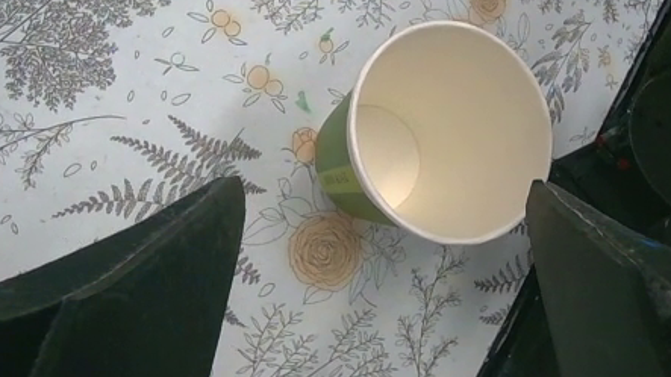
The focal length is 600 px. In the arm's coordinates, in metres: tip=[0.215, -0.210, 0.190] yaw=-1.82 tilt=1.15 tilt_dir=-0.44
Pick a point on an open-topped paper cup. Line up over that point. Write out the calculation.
Open-topped paper cup: pixel (435, 150)
Going straight down, the gripper lands at: (260, 227)
Offset right in the picture ≈ 0.088 m
Offset up in the picture ≈ 0.042 m
Picture right, in the arm's axes = (cos(yaw), sin(yaw)) = (cos(-1.82), sin(-1.82)) = (-0.247, -0.969)
Picture up, in the arm's axes = (-sin(yaw), cos(yaw)) = (0.969, -0.247)
Move = offset right × picture right + offset up × picture up = 0.088 × (-0.247, -0.969) + 0.042 × (0.969, -0.247) = (0.019, -0.096) m
New position = tip + move = (0.215, -0.210) + (0.019, -0.096) = (0.234, -0.306) m
Distance to move = √(0.019² + (-0.096)²) = 0.098 m
Lined up before the move (within 0.02 m)? 0.098 ≥ 0.02, so no
